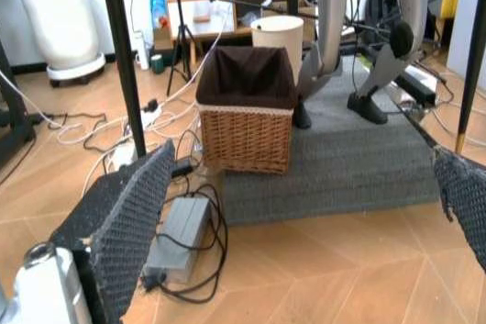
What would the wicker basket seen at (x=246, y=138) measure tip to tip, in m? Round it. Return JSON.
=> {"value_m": 0.28}
